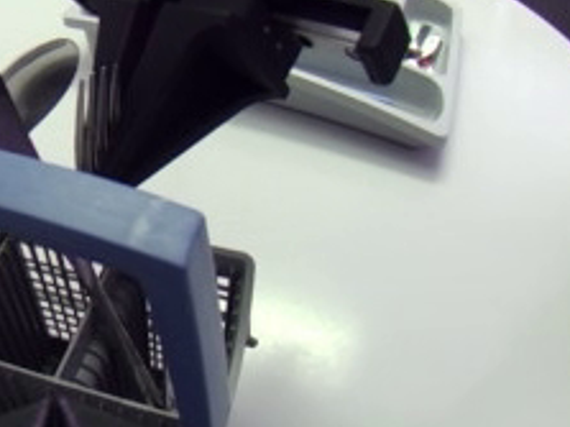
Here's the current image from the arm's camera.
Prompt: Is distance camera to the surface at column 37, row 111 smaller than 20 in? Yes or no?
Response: Yes

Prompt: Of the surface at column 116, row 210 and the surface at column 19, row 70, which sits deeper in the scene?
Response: I'd go with the surface at column 19, row 70.

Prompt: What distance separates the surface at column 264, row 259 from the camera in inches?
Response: 15.2 in, roughly.

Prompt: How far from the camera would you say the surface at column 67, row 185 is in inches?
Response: About 4.5 in from the camera.

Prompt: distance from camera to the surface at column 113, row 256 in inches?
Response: The surface at column 113, row 256 sits about 4.4 in away.

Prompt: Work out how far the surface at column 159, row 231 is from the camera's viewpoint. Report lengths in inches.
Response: About 4.5 in from the camera.

